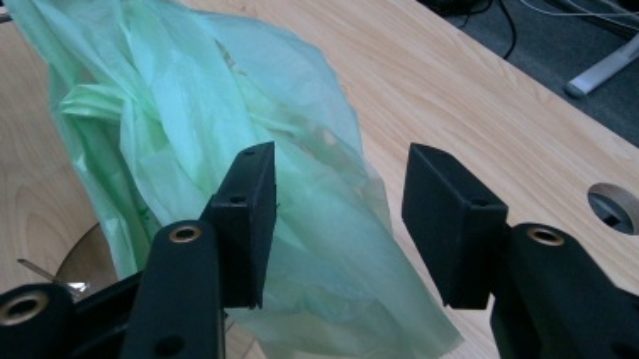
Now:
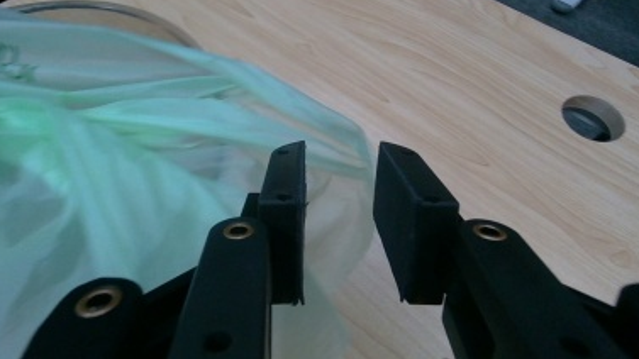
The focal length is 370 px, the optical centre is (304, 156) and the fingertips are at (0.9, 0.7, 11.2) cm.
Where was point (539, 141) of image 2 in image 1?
[563, 222]
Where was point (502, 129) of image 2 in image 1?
[527, 204]
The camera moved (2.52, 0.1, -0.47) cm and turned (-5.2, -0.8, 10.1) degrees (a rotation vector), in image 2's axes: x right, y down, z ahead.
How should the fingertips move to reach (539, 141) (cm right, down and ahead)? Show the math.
Match in image 1: (563, 222)
Lens distortion: small
With the camera's turn undone = (563, 222) rotated by (5.2, 0.8, -10.1) degrees = (574, 142)
Parallax in x = 574 − 539 = 35 px
Pixels from centre = 574 − 304 = 270 px
Depth = (focal length × move right − pixels from centre × move ahead) ÷ parallax = (370 × 2.52 − 270 × (-0.47)) ÷ 35 = (932.4 − (-126.9)) ÷ 35 = 1059.3 ÷ 35 = 30.3 cm
Right of the camera ≈ 19.5 cm
Down from the camera ≈ -1.3 cm
Offset = (right, down, depth) − fingertips = (19.5, -1.3, 30.3) − (0.9, 0.7, 11.2) = (18.6, -2.0, 19.1) cm
Between the fingers? no
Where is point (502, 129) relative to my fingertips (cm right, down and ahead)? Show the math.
Match in image 1: (527, 204)
Lens distortion: small
With the camera's turn undone = (527, 204) rotated by (5.2, 0.8, -10.1) degrees = (535, 130)
Parallax in x = 535 − 502 = 33 px
Pixels from centre = 535 − 304 = 231 px
Depth = (focal length × move right − pixels from centre × move ahead) ÷ parallax = (370 × 2.52 − 231 × (-0.47)) ÷ 33 = (932.4 − (-108.57)) ÷ 33 = 1040.97 ÷ 33 = 31.5 cm
Right of the camera ≈ 17.0 cm
Down from the camera ≈ -2.4 cm
Offset = (right, down, depth) − fingertips = (17.0, -2.4, 31.5) − (0.9, 0.7, 11.2) = (16.1, -3.1, 20.3) cm
Between the fingers? no
